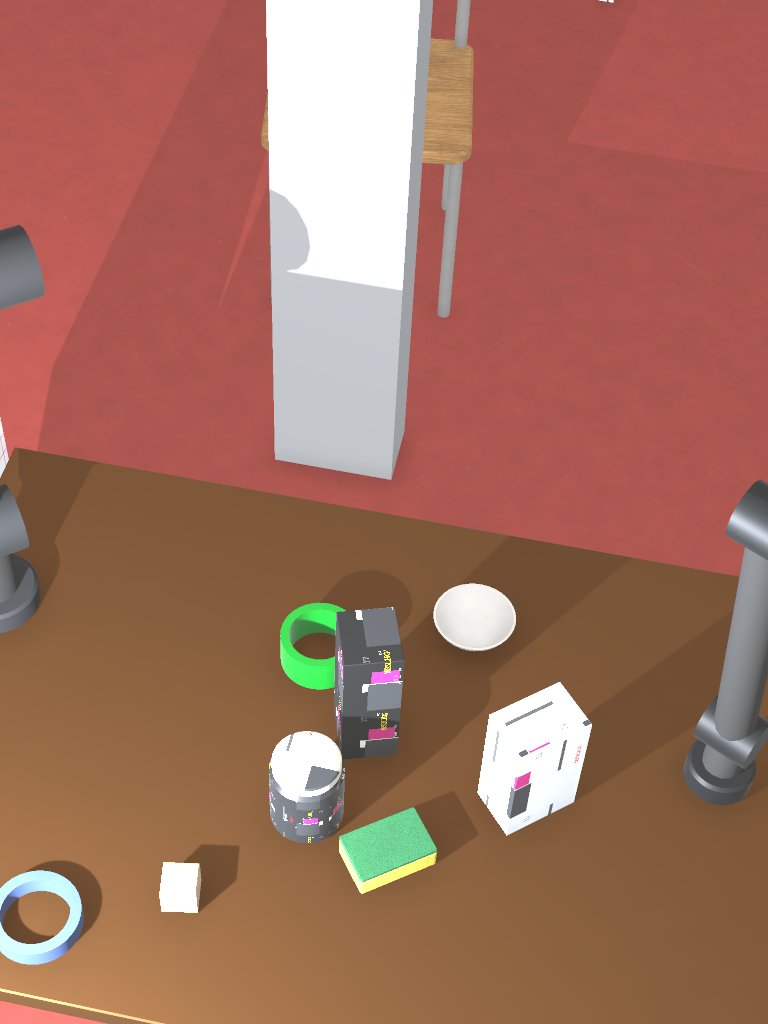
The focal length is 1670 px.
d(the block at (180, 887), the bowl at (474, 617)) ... 0.5 metres
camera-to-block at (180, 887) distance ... 1.8 metres
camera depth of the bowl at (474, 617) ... 2.1 metres
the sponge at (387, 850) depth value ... 1.9 metres
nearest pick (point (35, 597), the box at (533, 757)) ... the box at (533, 757)
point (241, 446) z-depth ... 3.5 metres
